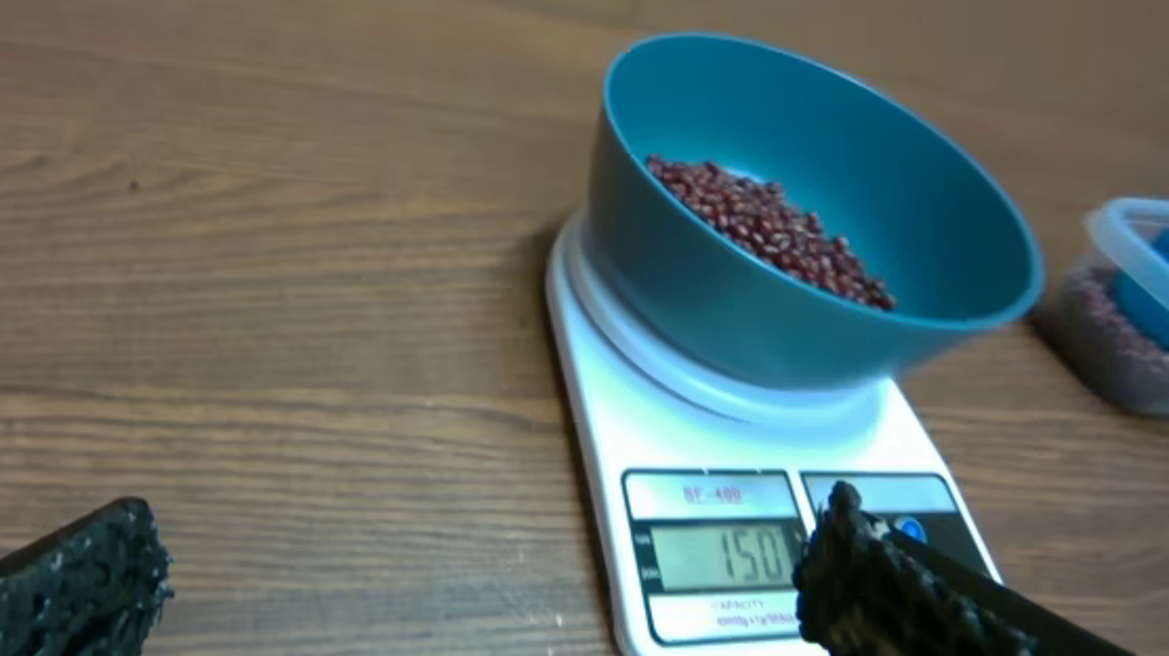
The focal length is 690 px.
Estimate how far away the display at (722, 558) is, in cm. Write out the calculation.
Physical size: about 2.0 cm
Edge pixels: (721, 524), (723, 587)
Size in the image = sqrt((723 - 721)^2 + (587 - 524)^2) = 63 px
Distance from the camera = focal length * physical size / size in the image = 690 * 2.0 / 63 = 21.9 cm
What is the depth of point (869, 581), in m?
0.085
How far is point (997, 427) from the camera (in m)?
0.332
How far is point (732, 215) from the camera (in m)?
0.299
